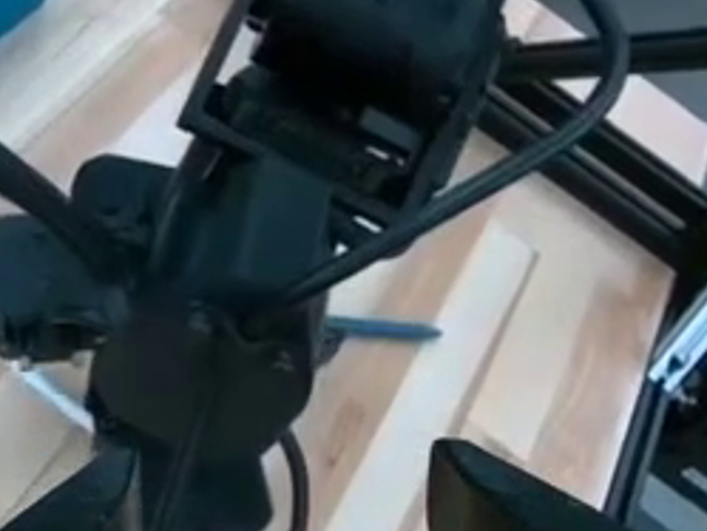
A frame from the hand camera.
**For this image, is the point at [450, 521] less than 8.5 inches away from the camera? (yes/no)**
yes

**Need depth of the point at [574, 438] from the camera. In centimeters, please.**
roughly 59.0 centimeters

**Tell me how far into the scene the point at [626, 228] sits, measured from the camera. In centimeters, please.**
roughly 72.3 centimeters

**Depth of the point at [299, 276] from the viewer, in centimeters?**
roughly 26.1 centimeters

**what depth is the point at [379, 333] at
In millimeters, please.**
roughly 557 millimeters

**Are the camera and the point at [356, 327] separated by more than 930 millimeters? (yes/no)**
no

